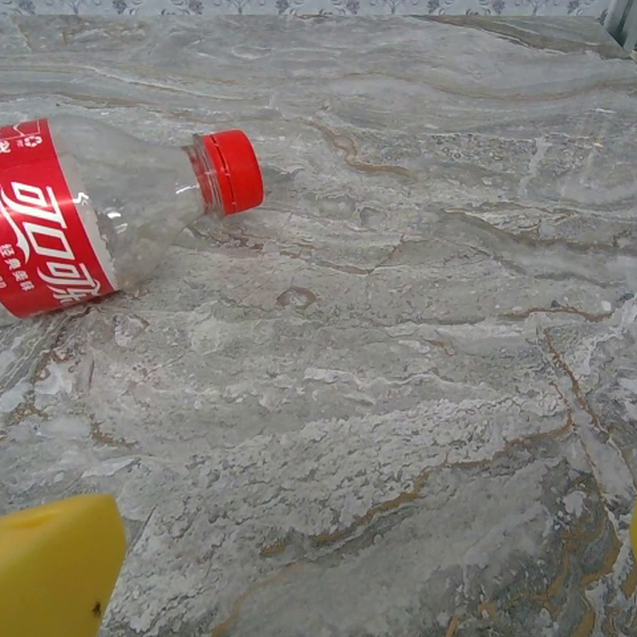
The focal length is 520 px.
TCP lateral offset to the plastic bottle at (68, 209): 3.7 in to the left
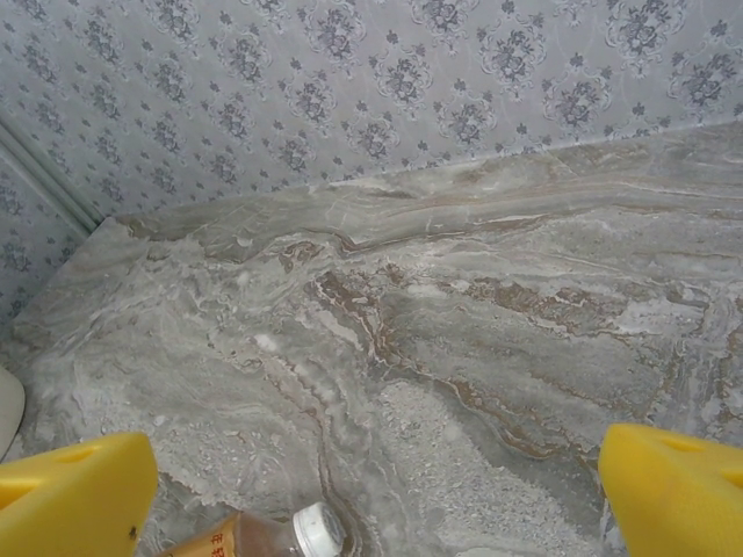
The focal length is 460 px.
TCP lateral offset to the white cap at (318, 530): 1.2 in to the left
